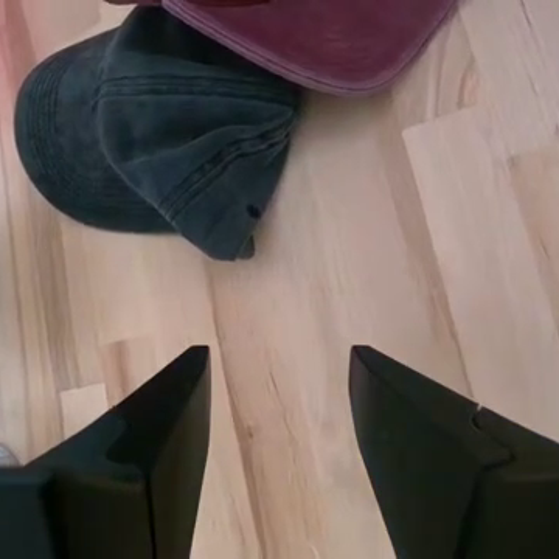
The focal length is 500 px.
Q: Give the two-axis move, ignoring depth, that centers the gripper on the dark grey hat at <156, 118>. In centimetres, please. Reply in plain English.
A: Roughly 5.8 centimetres to the left and 4.6 centimetres up.
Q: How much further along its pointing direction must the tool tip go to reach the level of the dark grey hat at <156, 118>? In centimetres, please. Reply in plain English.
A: 20.9 centimetres more.
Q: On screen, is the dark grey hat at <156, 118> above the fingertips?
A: Yes.
